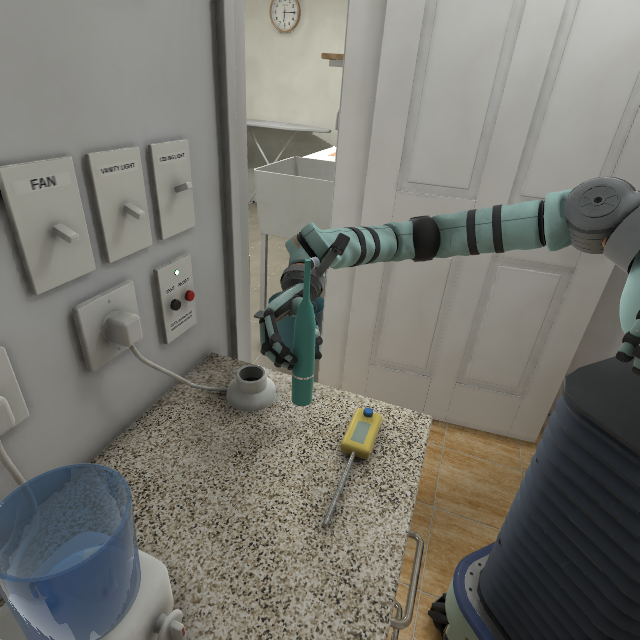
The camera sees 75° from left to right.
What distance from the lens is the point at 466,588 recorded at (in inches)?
39.80

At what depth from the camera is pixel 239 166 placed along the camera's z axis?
0.667 m

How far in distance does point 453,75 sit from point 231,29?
0.925 meters

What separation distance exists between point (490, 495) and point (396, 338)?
26.59 inches

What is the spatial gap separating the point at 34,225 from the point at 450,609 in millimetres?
1193

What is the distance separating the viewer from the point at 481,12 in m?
1.161

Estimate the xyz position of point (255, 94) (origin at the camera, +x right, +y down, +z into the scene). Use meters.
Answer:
(-0.666, -2.329, 4.317)

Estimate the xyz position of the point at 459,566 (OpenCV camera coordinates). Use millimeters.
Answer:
(354, 626, 1061)

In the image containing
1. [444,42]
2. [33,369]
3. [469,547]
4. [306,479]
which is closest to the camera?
[33,369]

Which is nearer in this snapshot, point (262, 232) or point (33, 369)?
point (33, 369)

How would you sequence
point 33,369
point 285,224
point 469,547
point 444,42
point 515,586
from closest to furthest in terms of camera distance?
point 33,369
point 515,586
point 444,42
point 469,547
point 285,224

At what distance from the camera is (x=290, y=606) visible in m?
0.389

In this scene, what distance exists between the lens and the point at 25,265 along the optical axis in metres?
0.379

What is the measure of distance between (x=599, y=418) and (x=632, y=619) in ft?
1.104

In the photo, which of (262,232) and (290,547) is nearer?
(290,547)

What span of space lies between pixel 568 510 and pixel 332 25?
430.9 centimetres

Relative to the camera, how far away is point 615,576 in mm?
664

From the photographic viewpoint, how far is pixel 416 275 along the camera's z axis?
1.569m

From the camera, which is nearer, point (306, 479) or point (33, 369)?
point (33, 369)

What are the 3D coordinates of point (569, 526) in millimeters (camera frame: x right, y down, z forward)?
(436, 361, 731)

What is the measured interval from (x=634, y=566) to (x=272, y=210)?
2001 millimetres

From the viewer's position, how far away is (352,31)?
1.304 metres

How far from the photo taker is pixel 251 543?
1.441 ft
